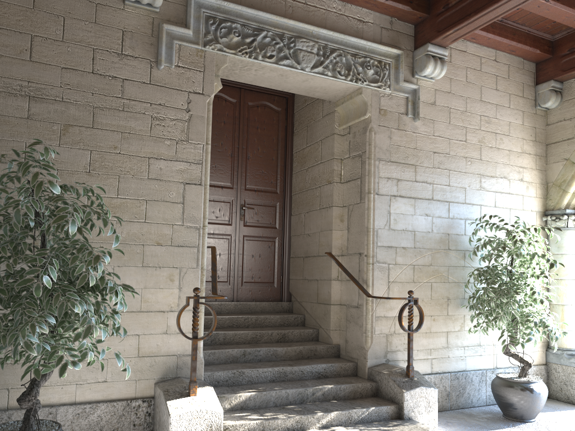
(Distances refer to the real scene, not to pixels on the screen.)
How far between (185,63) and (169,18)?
0.30 meters

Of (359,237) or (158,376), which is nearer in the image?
(158,376)

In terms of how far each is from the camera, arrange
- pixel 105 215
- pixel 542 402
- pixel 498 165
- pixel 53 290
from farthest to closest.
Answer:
pixel 498 165, pixel 542 402, pixel 105 215, pixel 53 290

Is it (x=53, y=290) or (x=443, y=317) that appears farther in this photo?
(x=443, y=317)

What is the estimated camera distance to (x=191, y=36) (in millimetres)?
3248

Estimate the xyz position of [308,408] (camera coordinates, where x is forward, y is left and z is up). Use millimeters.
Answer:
(3214, -136, -1100)

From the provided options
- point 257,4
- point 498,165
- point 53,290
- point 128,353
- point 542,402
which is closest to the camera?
point 53,290

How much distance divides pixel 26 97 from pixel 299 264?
2.62 m

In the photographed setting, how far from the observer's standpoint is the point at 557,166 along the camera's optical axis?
4.66 meters

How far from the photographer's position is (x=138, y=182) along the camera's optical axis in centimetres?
306

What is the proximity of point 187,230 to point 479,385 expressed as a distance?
2802 mm

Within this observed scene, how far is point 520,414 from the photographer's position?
12.3ft

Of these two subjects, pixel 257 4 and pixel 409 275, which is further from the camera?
pixel 409 275

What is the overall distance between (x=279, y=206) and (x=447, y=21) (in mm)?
2131

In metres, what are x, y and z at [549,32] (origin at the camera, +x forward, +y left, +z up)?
(4.53, -2.39, 1.88)

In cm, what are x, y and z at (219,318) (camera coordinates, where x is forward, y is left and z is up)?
(415, 57, -67)

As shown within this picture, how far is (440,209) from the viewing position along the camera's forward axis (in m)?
4.14

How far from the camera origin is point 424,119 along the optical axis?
13.5 feet

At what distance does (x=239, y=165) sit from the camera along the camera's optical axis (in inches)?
182

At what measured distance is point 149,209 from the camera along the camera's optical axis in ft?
10.1

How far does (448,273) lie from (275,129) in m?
2.10

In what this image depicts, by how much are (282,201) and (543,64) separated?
2.78 meters

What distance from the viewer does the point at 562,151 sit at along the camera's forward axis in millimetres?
4624
